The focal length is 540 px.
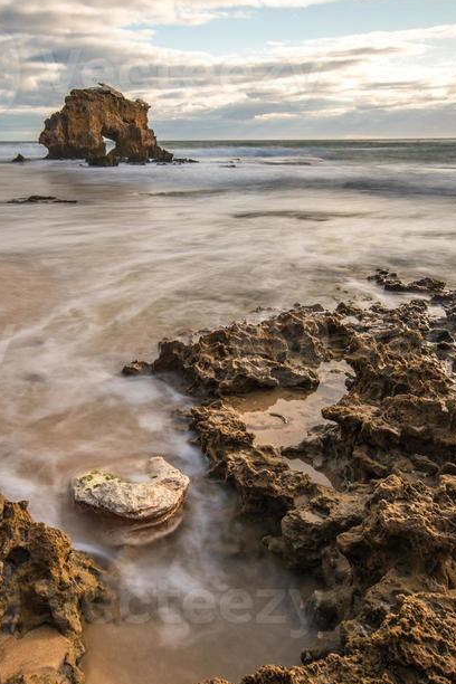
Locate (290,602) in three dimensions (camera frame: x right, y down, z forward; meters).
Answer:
(0.27, 1.16, 2.39)

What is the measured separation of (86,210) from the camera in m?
17.5

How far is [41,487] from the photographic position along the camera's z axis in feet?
10.2

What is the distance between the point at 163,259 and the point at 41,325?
4195 mm

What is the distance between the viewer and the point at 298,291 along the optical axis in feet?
25.5

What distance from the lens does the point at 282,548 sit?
103 inches

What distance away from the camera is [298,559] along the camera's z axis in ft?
8.37

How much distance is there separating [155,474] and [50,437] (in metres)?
0.98

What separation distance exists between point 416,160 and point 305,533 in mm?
53926

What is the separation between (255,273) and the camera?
882 centimetres

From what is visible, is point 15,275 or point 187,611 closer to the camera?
point 187,611

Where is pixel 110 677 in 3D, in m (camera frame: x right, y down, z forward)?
(-0.45, 1.28, 1.98)

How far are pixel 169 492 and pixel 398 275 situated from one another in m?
6.85

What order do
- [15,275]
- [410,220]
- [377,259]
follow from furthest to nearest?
[410,220], [377,259], [15,275]

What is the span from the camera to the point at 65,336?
5734mm

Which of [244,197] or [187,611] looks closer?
[187,611]

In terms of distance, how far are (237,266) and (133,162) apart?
144 feet

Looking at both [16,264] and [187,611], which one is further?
[16,264]

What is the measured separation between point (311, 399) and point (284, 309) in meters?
2.72

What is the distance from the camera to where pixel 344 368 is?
4.90m

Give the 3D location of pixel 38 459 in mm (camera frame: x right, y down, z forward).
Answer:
(-1228, 764, 3370)

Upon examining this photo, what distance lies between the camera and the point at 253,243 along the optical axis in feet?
38.7

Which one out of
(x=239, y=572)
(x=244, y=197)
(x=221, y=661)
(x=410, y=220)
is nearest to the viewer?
(x=221, y=661)
